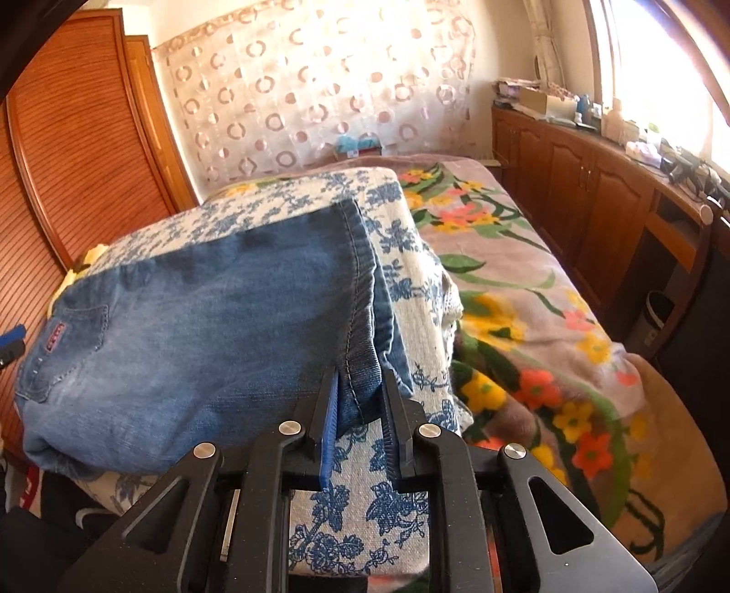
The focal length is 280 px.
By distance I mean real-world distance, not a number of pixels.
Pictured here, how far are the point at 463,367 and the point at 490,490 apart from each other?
1.268 ft

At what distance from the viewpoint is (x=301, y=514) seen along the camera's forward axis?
0.345 ft

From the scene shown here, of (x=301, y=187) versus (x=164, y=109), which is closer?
(x=301, y=187)

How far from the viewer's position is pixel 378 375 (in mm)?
115

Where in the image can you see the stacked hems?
(365, 292)

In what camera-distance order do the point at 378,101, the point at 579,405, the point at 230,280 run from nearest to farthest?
the point at 230,280 < the point at 579,405 < the point at 378,101

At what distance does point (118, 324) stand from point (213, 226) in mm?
207

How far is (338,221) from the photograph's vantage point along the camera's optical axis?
25.2 cm

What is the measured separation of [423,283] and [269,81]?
2.10 meters

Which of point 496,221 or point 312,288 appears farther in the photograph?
point 496,221

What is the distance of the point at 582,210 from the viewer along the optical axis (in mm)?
916

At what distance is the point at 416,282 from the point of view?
206 millimetres

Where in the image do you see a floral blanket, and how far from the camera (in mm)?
(525,283), 536 mm

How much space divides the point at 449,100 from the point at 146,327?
2.10 m

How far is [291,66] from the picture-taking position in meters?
1.39

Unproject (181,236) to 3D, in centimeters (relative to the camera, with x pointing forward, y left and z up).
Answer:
(36.9, 27.4, 10.2)

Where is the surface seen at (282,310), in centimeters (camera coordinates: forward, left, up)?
(19.4, 5.3, -0.6)

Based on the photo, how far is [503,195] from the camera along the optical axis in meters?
0.88

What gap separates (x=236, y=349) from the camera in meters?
0.18
